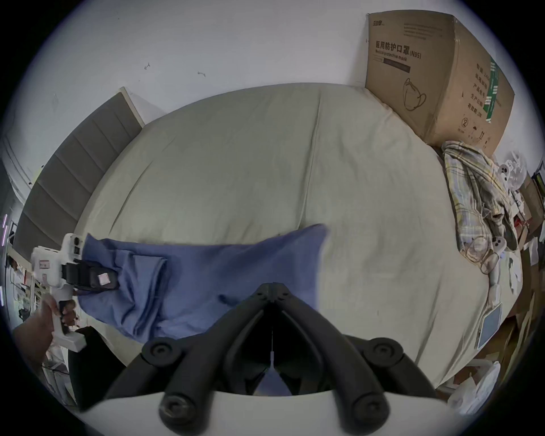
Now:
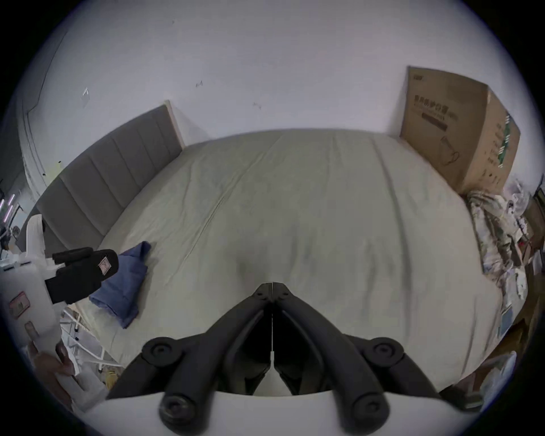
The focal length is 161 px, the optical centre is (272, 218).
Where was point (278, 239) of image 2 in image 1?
[167, 196]
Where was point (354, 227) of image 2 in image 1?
[239, 177]
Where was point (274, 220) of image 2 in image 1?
[171, 180]
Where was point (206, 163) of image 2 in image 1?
[151, 138]
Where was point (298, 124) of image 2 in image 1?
[245, 84]
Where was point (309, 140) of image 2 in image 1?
[246, 98]
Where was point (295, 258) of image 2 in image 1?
[172, 213]
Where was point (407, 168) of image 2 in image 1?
[354, 112]
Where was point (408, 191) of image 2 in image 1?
[342, 133]
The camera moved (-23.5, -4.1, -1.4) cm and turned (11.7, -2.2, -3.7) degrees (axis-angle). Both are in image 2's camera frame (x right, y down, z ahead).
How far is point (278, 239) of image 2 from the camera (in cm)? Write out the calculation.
Match in image 1: (167, 196)
Lens distortion: too large to triangulate
Depth ≈ 33.9 cm
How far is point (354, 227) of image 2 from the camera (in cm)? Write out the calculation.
Match in image 1: (239, 177)
Lens distortion: too large to triangulate
Depth ≈ 33.4 cm
